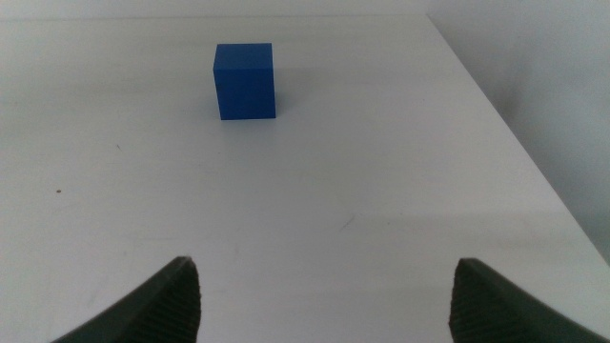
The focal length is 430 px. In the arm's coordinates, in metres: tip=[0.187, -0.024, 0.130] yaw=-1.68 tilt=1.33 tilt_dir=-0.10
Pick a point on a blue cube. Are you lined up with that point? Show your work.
Blue cube: at (244, 60)
Spot straight below the gripper: below the image
Error right in the image ≈ -0.061 m
Error up in the image ≈ 0.287 m
Image right, in the arm's axes = (cos(yaw), sin(yaw)) = (cos(-1.68), sin(-1.68)) = (-0.109, -0.994)
Image up, in the arm's axes = (-sin(yaw), cos(yaw)) = (0.994, -0.109)
Move = error right × image right + error up × image up = -0.061 × (-0.109, -0.994) + 0.287 × (0.994, -0.109) = (0.292, 0.029) m
New position = tip + move = (0.187, -0.024) + (0.292, 0.029) = (0.479, 0.005) m
Distance to move = √(0.292² + 0.029²) = 0.293 m
Lined up (within 0.02 m)? 0.293 ≥ 0.02, so no
